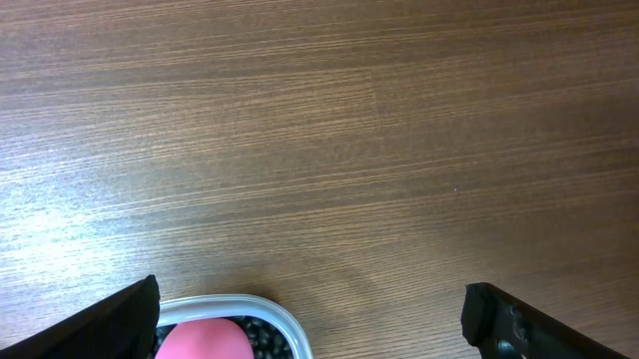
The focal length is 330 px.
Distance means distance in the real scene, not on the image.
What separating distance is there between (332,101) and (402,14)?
0.10 m

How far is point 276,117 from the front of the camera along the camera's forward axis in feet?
0.91

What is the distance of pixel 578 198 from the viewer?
0.28 m

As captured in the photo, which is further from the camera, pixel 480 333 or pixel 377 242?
pixel 377 242

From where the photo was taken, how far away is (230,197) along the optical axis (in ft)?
0.89

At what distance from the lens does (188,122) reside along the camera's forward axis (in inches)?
10.88

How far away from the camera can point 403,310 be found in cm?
26.9

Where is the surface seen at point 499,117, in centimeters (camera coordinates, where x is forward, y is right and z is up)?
(28.3, 16.2, 5.4)

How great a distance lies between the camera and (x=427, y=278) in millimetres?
272

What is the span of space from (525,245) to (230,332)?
0.817 ft

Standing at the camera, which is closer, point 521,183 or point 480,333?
point 480,333

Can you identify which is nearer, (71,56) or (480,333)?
(480,333)

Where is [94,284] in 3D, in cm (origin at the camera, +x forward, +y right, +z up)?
(26.5, -18.3, -8.8)

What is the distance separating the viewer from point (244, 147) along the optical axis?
0.905ft

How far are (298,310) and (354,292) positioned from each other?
0.162 feet

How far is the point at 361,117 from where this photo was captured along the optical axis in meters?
0.28

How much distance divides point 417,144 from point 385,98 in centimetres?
4.9
